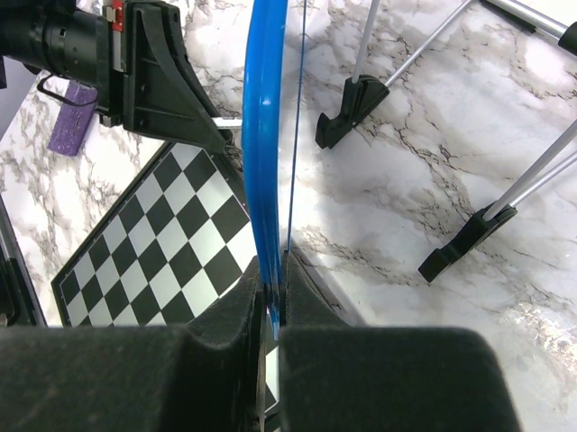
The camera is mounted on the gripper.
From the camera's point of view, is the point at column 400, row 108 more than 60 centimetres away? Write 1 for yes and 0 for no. 0
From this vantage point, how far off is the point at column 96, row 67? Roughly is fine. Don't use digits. Twenty-eight centimetres.
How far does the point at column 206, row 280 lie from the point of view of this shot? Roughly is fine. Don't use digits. Thirty-five centimetres.
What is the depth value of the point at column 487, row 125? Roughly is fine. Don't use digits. Twenty-seven centimetres.
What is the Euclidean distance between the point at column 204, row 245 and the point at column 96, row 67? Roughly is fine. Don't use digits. Eighteen centimetres.
